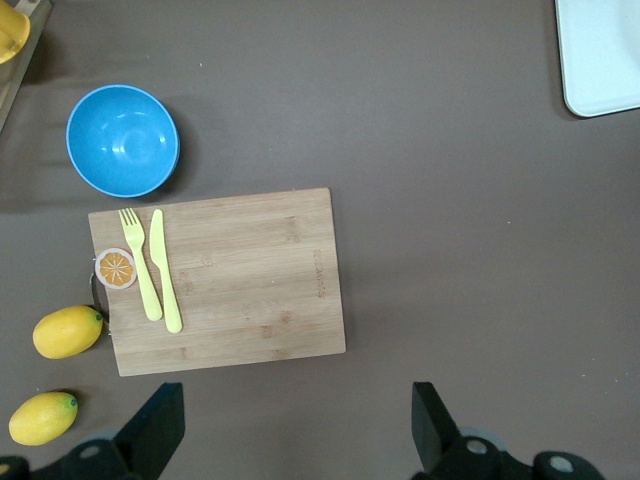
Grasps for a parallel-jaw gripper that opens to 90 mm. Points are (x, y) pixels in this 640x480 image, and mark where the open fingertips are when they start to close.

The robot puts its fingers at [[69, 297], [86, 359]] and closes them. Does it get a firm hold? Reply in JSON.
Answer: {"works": true}

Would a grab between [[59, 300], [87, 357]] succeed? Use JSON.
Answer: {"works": true}

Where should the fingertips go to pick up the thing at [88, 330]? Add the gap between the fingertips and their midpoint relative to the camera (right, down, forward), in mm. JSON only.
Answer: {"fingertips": [[55, 303], [91, 354]], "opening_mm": 85, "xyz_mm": [-343, 117, 527]}

